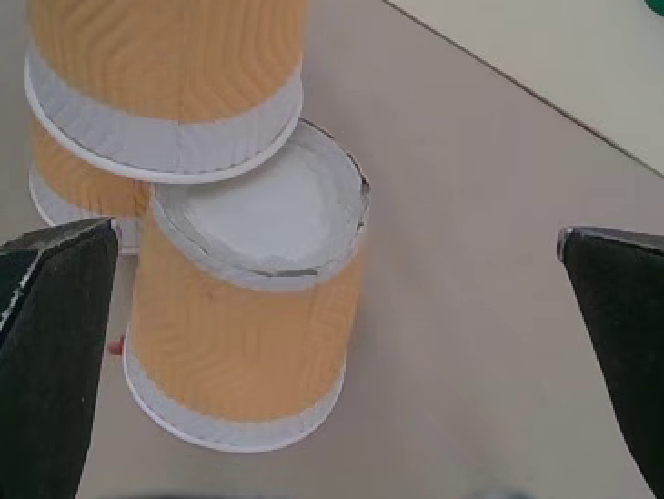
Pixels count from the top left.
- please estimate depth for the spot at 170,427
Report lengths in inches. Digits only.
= 8.2
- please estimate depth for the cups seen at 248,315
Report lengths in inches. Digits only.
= 6.9
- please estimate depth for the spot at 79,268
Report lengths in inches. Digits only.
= 3.3
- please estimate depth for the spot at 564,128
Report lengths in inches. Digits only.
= 13.1
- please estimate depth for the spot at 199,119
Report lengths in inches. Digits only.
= 6.4
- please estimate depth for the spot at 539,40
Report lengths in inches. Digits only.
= 14.6
